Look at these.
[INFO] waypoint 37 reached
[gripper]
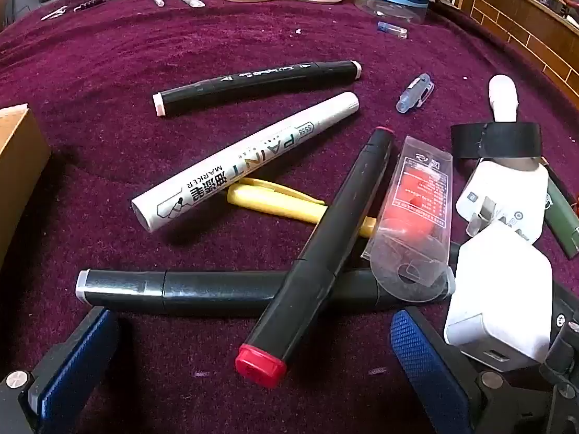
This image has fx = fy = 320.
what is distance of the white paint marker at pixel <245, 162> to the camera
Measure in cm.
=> 13.3
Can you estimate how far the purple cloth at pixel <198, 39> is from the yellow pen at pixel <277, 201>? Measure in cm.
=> 20.1
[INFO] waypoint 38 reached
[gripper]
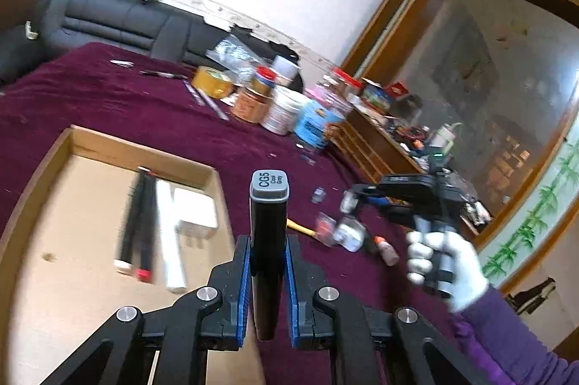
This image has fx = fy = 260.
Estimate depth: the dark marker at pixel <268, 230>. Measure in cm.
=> 9.4
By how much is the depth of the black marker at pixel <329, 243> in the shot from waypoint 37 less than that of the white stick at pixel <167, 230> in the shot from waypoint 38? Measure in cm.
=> 14.8
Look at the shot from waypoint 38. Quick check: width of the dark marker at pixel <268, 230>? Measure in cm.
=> 1.3
